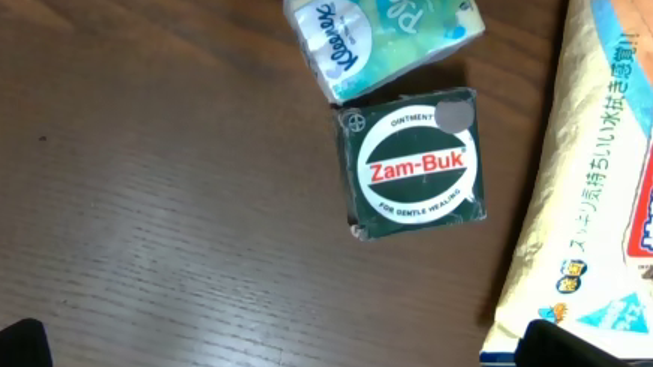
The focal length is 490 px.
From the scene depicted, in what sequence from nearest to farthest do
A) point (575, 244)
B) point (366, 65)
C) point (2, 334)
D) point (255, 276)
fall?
point (2, 334) < point (366, 65) < point (575, 244) < point (255, 276)

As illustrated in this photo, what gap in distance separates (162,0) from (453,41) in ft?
0.440

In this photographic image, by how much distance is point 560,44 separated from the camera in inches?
9.92

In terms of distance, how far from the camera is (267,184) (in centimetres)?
24.7

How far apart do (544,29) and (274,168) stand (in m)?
0.150

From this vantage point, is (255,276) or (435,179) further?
(255,276)

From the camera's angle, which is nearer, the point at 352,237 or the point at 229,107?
the point at 229,107

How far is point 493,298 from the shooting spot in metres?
0.277

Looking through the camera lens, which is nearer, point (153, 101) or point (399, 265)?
point (153, 101)

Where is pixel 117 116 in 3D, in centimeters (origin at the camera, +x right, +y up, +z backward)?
(-10.3, 3.3, -23.0)

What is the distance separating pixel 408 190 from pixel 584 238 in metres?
0.081

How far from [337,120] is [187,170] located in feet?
0.261

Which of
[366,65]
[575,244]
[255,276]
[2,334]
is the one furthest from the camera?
[255,276]

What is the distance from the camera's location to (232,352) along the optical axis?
0.264m

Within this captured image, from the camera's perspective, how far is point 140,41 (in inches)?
8.84

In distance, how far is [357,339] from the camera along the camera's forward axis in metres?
0.271

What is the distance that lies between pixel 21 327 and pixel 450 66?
217 millimetres

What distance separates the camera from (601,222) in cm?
22.7

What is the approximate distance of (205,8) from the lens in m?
0.226

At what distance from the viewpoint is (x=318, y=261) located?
0.259m

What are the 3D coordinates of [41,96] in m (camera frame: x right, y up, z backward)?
(-0.139, 0.042, -0.223)

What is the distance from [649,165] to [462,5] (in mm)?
107

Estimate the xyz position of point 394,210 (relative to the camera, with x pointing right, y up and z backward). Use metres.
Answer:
(0.031, -0.012, -0.232)
